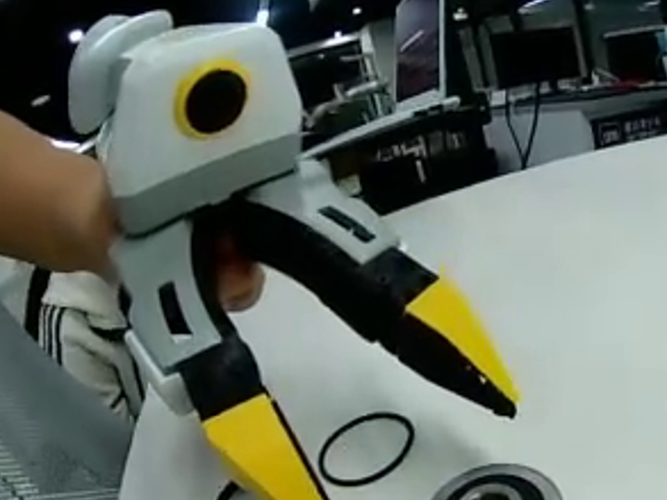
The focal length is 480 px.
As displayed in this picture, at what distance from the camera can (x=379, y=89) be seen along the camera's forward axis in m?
3.98

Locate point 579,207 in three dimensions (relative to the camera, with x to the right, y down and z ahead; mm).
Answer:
(215, -44, 392)

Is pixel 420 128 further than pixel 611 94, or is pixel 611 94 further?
pixel 611 94

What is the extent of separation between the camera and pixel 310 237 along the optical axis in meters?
0.18

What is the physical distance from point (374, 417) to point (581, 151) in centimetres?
192.6

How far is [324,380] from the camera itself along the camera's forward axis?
0.26m

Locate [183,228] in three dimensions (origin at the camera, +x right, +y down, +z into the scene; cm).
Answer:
(-5.7, -1.0, 17.7)

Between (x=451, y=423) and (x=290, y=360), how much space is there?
14.1 centimetres

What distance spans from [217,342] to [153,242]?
0.178 ft

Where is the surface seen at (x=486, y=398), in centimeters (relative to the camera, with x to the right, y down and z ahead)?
(4.7, 4.6, 14.0)

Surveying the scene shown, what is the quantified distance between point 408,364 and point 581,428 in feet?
0.22

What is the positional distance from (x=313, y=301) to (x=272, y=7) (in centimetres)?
453.5

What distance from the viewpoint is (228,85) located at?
0.16m

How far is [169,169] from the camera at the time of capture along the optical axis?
161 millimetres

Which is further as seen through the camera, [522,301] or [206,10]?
[206,10]

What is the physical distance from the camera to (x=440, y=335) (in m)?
0.14

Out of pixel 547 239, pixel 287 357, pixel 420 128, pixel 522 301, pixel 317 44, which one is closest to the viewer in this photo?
pixel 522 301

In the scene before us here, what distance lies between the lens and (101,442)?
0.28 metres

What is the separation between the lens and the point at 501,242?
370mm

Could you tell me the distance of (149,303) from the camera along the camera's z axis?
0.15m

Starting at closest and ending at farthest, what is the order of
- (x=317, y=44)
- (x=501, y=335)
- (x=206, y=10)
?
1. (x=501, y=335)
2. (x=206, y=10)
3. (x=317, y=44)

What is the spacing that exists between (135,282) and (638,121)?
214.0cm
